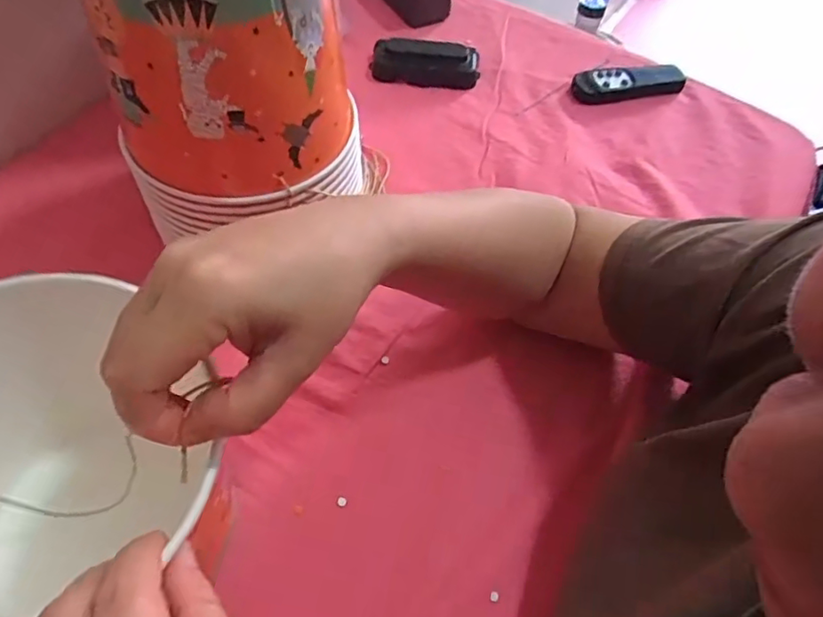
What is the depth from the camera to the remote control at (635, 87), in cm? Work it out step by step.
Edge pixels: (570, 89), (686, 78)
Real span across the view ≈ 11.7 cm
Span in pixels = √((686 − 570)² + (89 − 78)²) = 117 px
Focal length ≈ 570 px
Distance = focal length × real span / span in pixels = 570 × 11.7 / 117 = 57.0 cm
